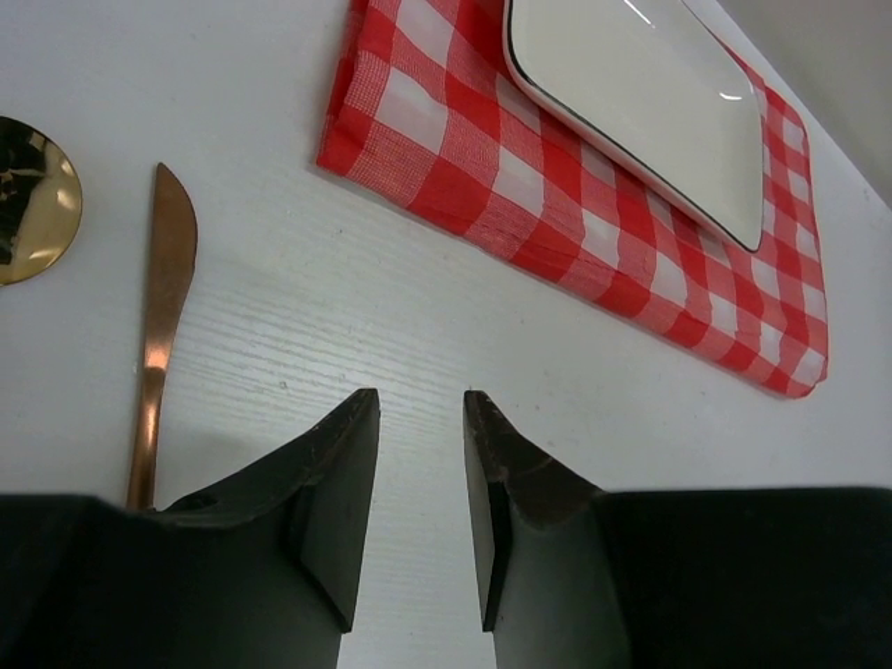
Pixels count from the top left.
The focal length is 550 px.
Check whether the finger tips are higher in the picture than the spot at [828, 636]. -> Yes.
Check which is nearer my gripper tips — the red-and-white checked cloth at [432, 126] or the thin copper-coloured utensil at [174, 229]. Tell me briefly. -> The nearer one: the thin copper-coloured utensil.
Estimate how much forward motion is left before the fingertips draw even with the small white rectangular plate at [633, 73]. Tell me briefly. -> Approximately 10.4 in.
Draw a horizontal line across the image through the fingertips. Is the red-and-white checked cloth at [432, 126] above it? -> Yes.
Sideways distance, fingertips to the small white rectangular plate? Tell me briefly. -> From here, 4.8 in to the right.
